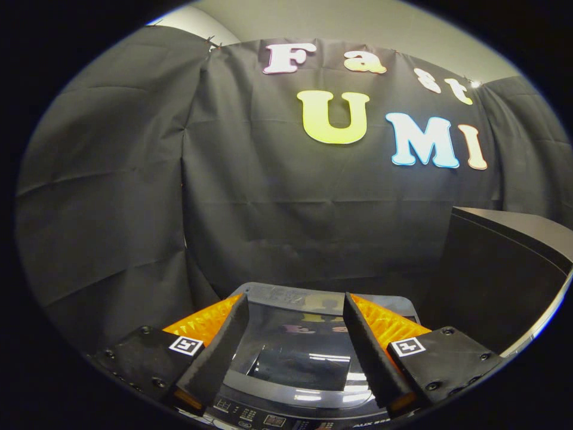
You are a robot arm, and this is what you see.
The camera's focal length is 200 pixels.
Operator: what is distance between pixel <285, 278> and pixel <384, 196>
[cm] Use a full sentence.
Robot: Measured in 3D, the distance from pixel <285, 278> to pixel <384, 196> is 59.7 cm.
Operator: Compute the depth of pixel <285, 278> in camera coordinates. [cm] Use a full sentence.
Robot: From where the picture was taken, pixel <285, 278> is about 81.4 cm away.
Operator: Estimate the distance from the camera to pixel <152, 183>. [cm] Use a full sentence.
Robot: The distance between the lens and pixel <152, 183> is 57.2 cm.
